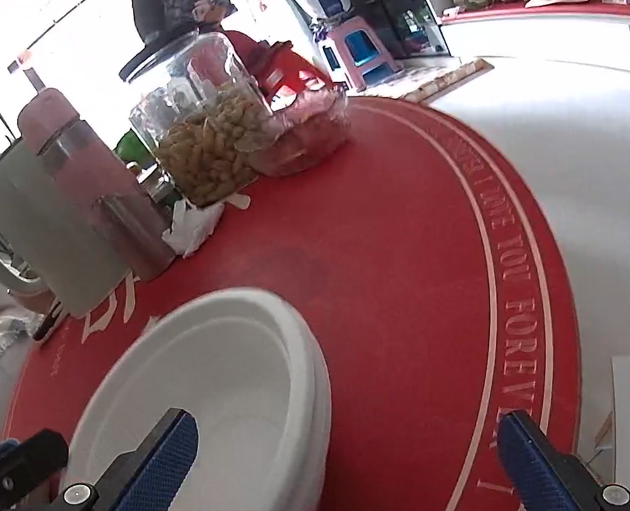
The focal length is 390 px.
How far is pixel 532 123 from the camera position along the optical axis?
107.3 centimetres

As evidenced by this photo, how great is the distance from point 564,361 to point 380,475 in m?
0.078

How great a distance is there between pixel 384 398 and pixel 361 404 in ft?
0.033

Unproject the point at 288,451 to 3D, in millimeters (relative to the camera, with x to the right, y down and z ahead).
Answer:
(-7, 47, 86)

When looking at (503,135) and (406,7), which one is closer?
(503,135)

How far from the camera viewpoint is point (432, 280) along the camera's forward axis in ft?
0.590

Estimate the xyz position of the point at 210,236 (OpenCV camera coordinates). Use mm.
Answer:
(-102, -20, 376)

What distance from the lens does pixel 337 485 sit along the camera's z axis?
0.125 m

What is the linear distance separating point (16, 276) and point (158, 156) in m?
0.266

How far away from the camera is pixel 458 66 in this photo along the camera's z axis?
179.3cm

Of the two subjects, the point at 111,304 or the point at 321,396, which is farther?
the point at 111,304

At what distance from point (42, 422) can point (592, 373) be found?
0.717m

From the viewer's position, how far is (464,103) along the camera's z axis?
4.677 feet

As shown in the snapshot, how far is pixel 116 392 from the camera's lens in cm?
15.8

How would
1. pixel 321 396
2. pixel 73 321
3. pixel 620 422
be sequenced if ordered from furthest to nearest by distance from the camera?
pixel 73 321 > pixel 620 422 > pixel 321 396

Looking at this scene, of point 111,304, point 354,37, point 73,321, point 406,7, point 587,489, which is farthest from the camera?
point 354,37

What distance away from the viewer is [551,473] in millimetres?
67

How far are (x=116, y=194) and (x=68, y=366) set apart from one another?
0.196m

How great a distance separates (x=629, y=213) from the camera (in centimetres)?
62.9

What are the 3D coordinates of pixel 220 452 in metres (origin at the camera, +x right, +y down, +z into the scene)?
(-0.042, 0.083, 0.150)

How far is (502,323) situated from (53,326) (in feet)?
1.943

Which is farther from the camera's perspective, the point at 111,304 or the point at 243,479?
the point at 111,304

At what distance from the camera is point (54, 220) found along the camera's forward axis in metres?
0.406
